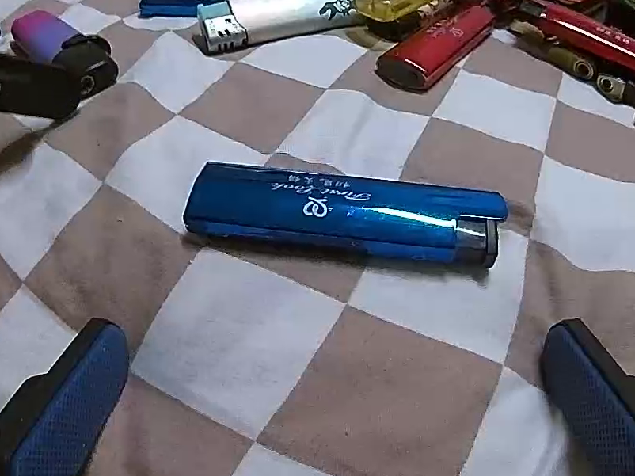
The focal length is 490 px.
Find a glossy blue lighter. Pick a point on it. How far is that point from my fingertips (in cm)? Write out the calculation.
Where the fingertips would meet: pixel (343, 319), depth ≈ 12.9 cm
Glossy blue lighter: pixel (371, 215), depth ≈ 11.7 cm
Forward = object depth - fingertip depth = 11.7 - 12.9 = -1.2 cm
Right of the fingertips ≈ 0.7 cm
Down from the fingertips ≈ -2.9 cm
Total distance = sqrt(forward^2 + right^2 + down^2) = sqrt((-1.2)^2 + 0.7^2 + (-2.9)^2) = 3.2 cm
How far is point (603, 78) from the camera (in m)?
0.181
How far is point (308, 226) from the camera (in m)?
0.117
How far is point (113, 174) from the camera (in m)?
0.137
